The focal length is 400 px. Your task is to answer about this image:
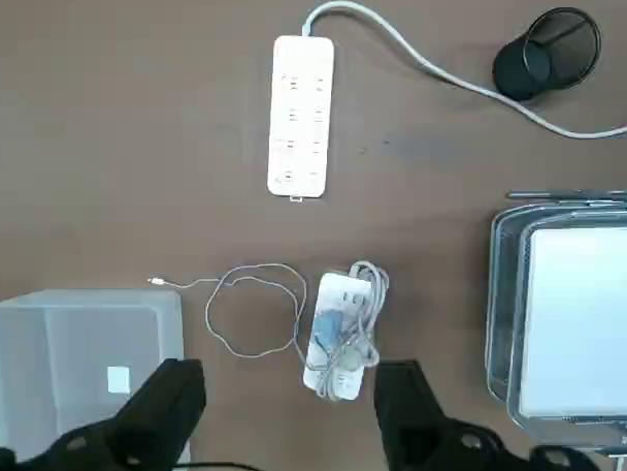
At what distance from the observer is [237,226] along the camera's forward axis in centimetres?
59.5

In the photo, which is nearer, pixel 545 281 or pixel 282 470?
pixel 545 281

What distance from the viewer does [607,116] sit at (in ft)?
1.83

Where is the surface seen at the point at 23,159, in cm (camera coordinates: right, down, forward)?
(-42.8, -11.2, 59.0)

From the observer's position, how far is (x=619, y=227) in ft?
1.35

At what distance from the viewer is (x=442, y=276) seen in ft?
1.96

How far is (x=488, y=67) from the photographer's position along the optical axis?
0.55 m

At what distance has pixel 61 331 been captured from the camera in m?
0.63

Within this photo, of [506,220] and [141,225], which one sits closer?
[506,220]

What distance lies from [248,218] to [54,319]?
0.35 meters

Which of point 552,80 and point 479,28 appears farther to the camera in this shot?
point 479,28

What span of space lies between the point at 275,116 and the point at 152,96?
181 mm

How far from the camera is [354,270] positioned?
0.57m

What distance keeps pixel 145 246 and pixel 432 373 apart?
485mm

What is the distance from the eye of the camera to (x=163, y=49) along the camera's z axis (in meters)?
0.56

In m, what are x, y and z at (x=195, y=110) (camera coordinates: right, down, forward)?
(-0.168, -0.179, 0.572)

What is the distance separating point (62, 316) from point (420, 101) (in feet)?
2.08
